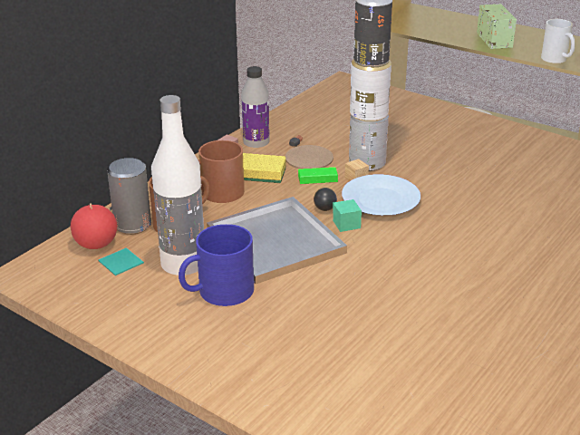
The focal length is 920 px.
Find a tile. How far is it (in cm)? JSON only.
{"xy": [120, 261], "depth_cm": 155.6}
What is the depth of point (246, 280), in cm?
144.8
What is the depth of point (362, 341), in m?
1.384
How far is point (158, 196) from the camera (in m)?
1.458
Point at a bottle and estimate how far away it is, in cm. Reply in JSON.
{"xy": [176, 192], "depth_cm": 144.1}
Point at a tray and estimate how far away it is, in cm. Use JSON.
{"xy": [285, 237], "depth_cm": 161.3}
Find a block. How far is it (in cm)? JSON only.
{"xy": [317, 175], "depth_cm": 176.6}
